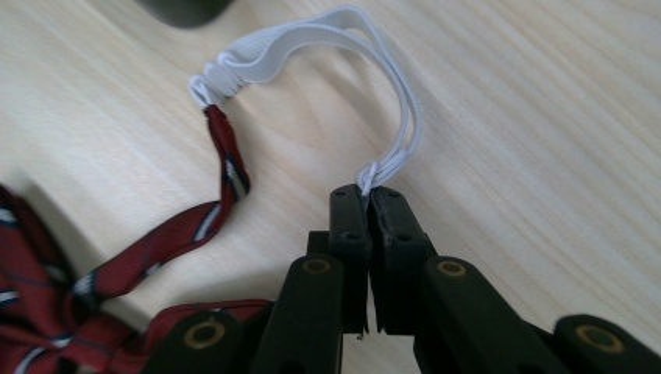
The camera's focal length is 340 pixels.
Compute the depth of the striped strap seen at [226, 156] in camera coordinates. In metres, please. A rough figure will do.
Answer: Roughly 0.12 m from the viewpoint.
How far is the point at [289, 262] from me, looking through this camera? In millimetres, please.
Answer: Its depth is about 131 mm.
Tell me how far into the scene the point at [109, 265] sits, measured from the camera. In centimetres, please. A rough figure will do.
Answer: 12 cm, roughly.
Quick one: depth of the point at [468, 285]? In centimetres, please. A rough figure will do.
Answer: Roughly 6 cm from the viewpoint.
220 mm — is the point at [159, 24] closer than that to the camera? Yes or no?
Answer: yes
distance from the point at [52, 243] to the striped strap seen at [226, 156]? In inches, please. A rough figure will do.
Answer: I'd say 3 in.
